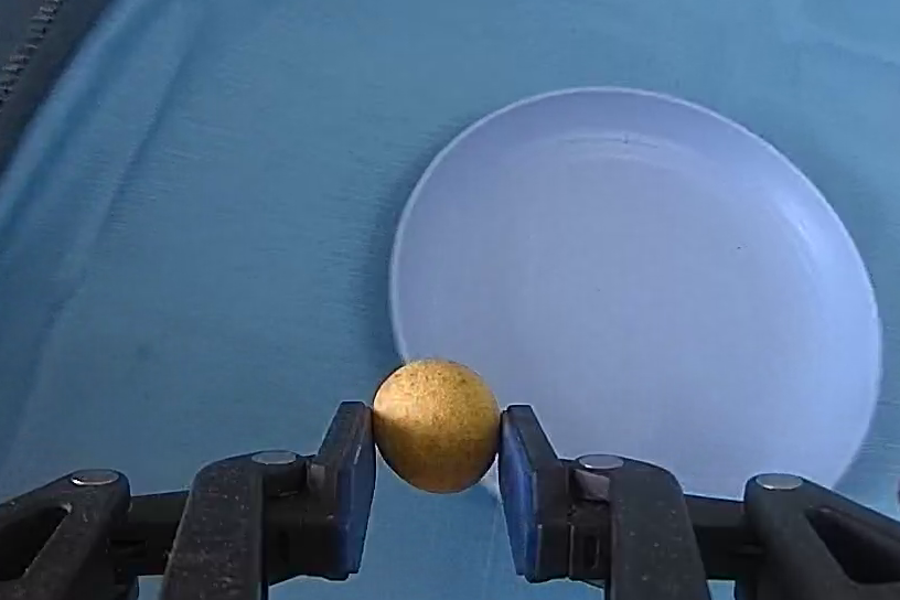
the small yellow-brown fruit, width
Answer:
I'd put it at 2.1cm.
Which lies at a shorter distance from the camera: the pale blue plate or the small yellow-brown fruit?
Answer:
The small yellow-brown fruit is nearer the lens.
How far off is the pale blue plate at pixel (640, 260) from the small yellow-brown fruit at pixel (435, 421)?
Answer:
Roughly 20.9cm in a straight line.
